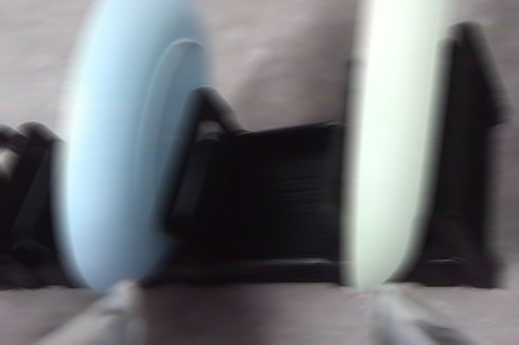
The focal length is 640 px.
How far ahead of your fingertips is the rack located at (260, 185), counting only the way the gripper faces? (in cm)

31.1 cm

